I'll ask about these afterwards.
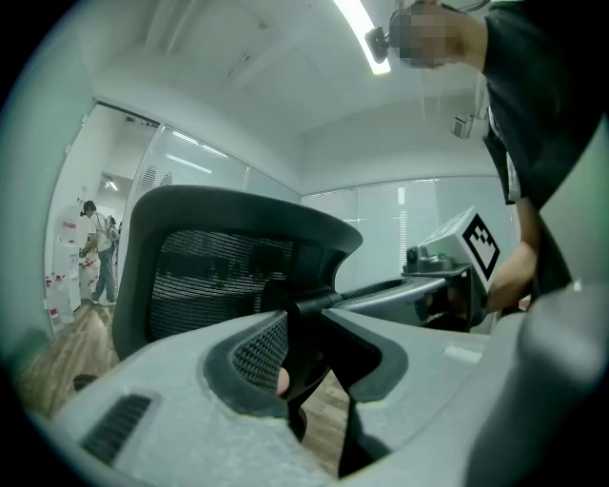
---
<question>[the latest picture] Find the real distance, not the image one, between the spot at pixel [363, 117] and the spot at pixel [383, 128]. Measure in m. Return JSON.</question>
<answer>{"estimate_m": 0.51}</answer>
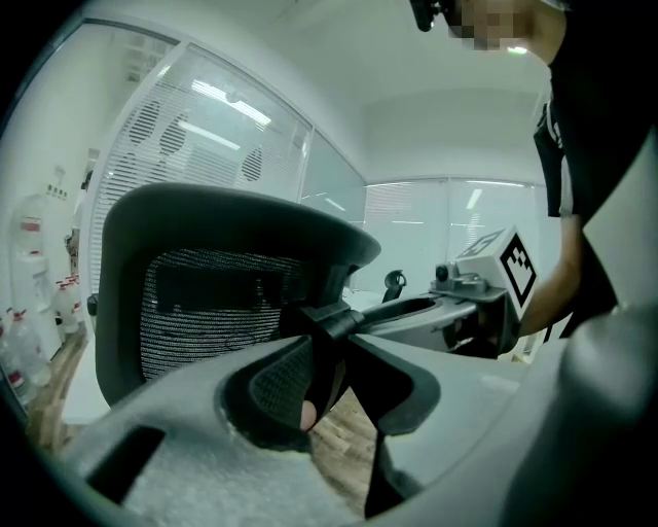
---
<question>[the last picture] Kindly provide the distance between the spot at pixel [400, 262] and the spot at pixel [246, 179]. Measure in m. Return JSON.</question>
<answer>{"estimate_m": 1.91}</answer>
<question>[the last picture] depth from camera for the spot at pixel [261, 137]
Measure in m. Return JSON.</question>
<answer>{"estimate_m": 0.90}</answer>
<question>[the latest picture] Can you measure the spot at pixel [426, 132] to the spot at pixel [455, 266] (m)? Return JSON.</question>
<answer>{"estimate_m": 2.71}</answer>
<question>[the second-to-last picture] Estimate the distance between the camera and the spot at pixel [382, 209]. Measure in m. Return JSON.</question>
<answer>{"estimate_m": 2.02}</answer>
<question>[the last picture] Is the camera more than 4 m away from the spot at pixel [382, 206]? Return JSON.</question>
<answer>{"estimate": false}</answer>
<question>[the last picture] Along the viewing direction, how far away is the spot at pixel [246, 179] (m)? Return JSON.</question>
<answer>{"estimate_m": 0.91}</answer>
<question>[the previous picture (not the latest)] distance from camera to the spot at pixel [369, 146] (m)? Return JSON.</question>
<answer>{"estimate_m": 2.14}</answer>
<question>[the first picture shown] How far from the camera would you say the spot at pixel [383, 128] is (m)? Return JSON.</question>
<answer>{"estimate_m": 1.97}</answer>
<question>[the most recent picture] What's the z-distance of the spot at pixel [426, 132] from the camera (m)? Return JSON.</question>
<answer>{"estimate_m": 1.64}</answer>
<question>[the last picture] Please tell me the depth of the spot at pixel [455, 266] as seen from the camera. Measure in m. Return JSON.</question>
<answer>{"estimate_m": 0.14}</answer>
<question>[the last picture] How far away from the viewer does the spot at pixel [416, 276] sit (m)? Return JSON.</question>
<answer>{"estimate_m": 1.83}</answer>
